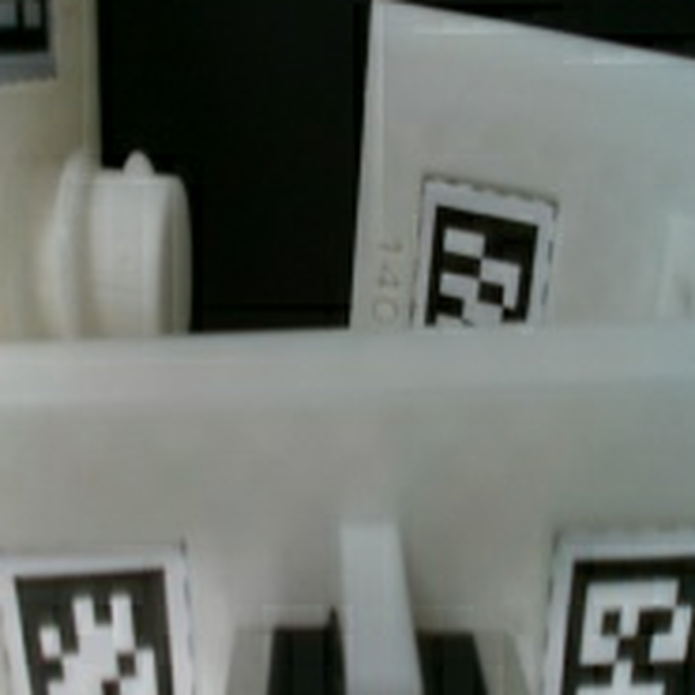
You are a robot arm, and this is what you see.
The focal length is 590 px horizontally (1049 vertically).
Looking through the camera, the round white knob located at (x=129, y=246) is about 3.7 inches away.
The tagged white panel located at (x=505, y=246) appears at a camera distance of 4.6 inches.
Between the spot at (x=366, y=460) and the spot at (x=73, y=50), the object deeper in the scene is the spot at (x=73, y=50).
